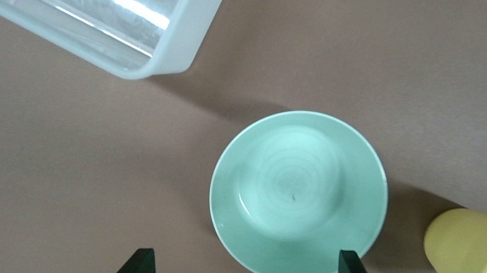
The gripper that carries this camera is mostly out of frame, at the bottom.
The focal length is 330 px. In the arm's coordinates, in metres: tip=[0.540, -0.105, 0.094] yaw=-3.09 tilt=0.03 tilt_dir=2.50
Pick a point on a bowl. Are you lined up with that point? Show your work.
Bowl: pixel (298, 194)
Going straight down, the gripper lands at: (251, 210)
Gap right in the image ≈ 0.038 m
Gap up in the image ≈ 0.013 m
Image right, in the arm's axes = (cos(yaw), sin(yaw)) = (cos(-3.09), sin(-3.09)) = (-0.999, -0.052)
Image up, in the arm's axes = (-sin(yaw), cos(yaw)) = (0.052, -0.999)
Move = gap right · image right + gap up · image up = 0.038 · (-0.999, -0.052) + 0.013 · (0.052, -0.999) = (-0.037, -0.015) m
New position = tip + move = (0.540, -0.105) + (-0.037, -0.015) = (0.503, -0.120) m
Distance to move = √((-0.037)² + (-0.015)²) = 0.040 m
Lined up (within 0.02 m)? 0.040 ≥ 0.02, so no
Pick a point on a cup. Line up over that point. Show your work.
Cup: pixel (480, 267)
Going straight down, the gripper lands at: (251, 210)
Gap right in the image ≈ 0.143 m
Gap up in the image ≈ -0.018 m
Image right, in the arm's axes = (cos(yaw), sin(yaw)) = (cos(-3.09), sin(-3.09)) = (-0.999, -0.052)
Image up, in the arm's axes = (-sin(yaw), cos(yaw)) = (0.052, -0.999)
Move = gap right · image right + gap up · image up = 0.143 · (-0.999, -0.052) + (-0.018) · (0.052, -0.999) = (-0.144, 0.011) m
New position = tip + move = (0.540, -0.105) + (-0.144, 0.011) = (0.396, -0.094) m
Distance to move = √((-0.144)² + 0.011²) = 0.144 m
Lined up before the move (within 0.02 m)? 0.144 ≥ 0.02, so no
